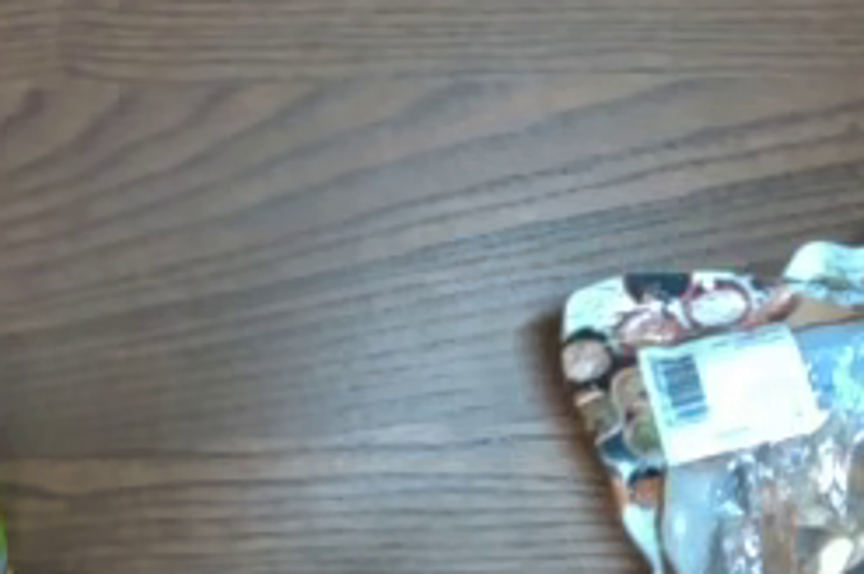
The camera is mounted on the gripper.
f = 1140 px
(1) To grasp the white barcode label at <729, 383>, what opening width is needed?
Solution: About 3.6 centimeters.
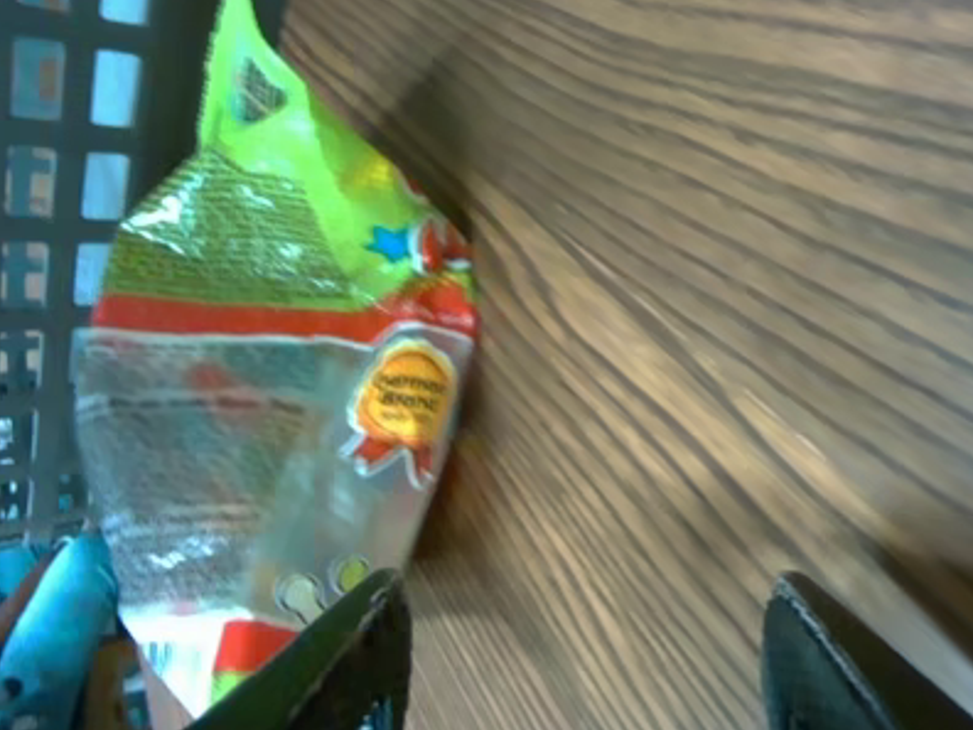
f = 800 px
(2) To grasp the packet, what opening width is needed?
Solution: About 8.3 centimeters.
